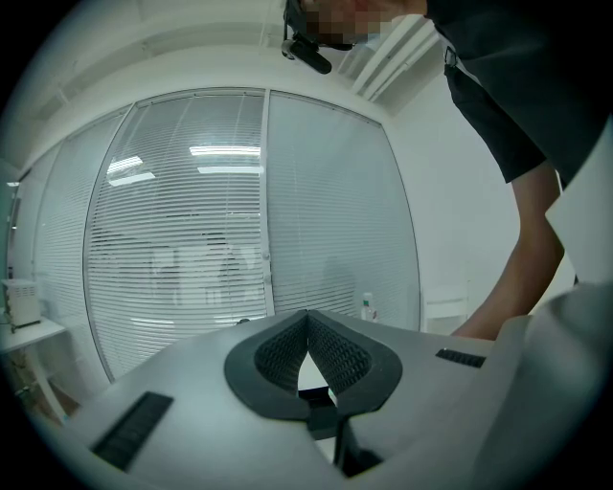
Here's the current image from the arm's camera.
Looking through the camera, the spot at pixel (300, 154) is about 75 centimeters away.
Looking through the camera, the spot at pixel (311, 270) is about 69 centimeters away.
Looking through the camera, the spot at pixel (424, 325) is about 92 centimeters away.
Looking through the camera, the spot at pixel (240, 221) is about 61 centimeters away.
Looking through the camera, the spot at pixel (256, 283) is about 60 centimeters away.
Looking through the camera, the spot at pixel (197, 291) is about 52 centimeters away.
